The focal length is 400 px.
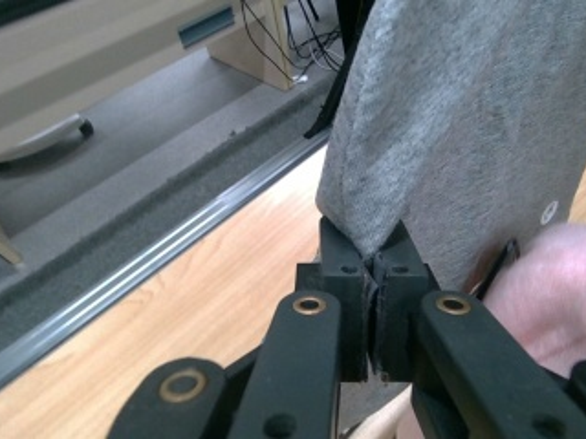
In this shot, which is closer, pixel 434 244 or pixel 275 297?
pixel 434 244

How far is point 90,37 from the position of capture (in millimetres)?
1105

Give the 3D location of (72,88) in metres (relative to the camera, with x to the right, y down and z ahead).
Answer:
(-0.612, -0.365, 1.140)

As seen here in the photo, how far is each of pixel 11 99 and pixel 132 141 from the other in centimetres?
53.8

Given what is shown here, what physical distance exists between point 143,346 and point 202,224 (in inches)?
35.76

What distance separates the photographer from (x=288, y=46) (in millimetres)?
1606

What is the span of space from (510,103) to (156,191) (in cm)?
137.1

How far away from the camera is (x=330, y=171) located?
9.4 cm

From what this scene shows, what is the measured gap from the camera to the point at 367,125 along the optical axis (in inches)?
3.33

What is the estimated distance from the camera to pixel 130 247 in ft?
4.07

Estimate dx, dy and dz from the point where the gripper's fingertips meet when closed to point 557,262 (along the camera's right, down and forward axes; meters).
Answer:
(0.082, 0.009, 0.029)

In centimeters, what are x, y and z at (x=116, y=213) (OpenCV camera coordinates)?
(-57.9, -2.1, 134.5)

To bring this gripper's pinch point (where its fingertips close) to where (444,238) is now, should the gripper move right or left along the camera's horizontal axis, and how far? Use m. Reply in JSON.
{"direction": "right", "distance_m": 0.042}

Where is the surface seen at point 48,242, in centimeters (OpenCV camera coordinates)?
(-77.6, 7.3, 130.9)

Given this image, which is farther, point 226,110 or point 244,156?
point 226,110

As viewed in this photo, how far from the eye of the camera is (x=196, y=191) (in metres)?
1.35

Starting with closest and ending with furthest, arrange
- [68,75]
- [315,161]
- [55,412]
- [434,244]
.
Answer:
[434,244] < [55,412] < [315,161] < [68,75]

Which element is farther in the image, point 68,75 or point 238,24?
point 238,24

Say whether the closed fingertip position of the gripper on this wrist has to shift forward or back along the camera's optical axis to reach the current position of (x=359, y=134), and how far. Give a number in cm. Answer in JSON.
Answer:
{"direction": "back", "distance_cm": 2.7}

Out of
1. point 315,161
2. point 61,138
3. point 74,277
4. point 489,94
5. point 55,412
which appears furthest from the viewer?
point 61,138

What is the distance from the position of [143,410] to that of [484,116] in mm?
113

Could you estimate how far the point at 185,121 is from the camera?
1.62 metres

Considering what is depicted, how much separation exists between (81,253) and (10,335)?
27.9cm

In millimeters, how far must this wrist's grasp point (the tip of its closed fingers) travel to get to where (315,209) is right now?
318

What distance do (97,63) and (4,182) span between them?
2.386 feet

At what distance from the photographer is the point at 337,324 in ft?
0.22

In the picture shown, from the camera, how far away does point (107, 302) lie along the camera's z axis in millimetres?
1120
